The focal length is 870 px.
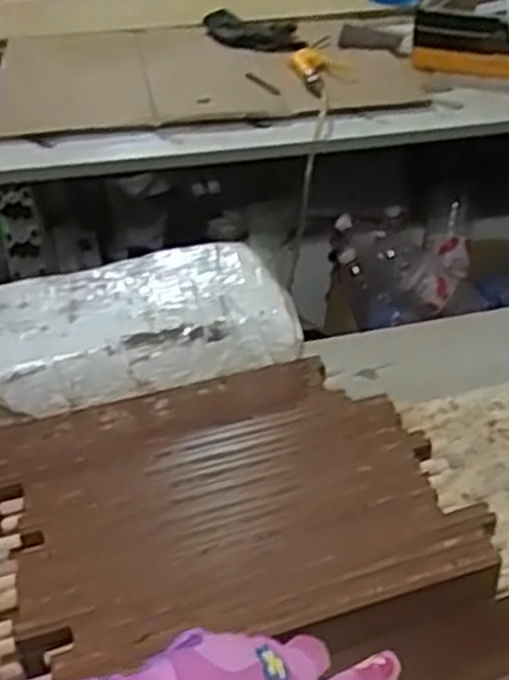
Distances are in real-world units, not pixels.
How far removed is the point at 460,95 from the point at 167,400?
90.3cm

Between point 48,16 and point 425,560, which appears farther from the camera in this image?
point 48,16

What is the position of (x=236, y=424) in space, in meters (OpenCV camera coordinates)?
(-0.012, 0.059, 0.607)

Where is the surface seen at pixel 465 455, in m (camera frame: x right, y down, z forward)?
(0.159, 0.087, 0.646)

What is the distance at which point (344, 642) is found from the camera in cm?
48.0

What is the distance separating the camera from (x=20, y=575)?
0.526m

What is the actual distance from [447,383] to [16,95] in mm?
1183

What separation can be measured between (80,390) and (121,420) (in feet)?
0.119

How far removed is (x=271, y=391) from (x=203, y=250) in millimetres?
142

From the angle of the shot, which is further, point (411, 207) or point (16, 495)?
point (411, 207)

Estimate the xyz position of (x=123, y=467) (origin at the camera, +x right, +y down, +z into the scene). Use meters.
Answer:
(-0.087, 0.085, 0.584)

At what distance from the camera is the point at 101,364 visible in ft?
2.050

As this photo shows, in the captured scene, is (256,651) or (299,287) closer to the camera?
(256,651)

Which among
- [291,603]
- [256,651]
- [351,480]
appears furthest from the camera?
[351,480]

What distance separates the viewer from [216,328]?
648 mm

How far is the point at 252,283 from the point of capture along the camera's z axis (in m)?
0.683

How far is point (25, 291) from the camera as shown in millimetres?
678

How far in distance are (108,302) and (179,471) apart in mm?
157

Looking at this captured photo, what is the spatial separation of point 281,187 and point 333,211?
107 millimetres

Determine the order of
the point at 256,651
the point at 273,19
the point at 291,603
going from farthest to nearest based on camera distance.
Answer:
the point at 273,19, the point at 291,603, the point at 256,651

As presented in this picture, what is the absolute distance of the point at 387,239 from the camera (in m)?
1.620

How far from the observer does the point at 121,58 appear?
1.633 metres

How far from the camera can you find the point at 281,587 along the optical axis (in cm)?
49.3
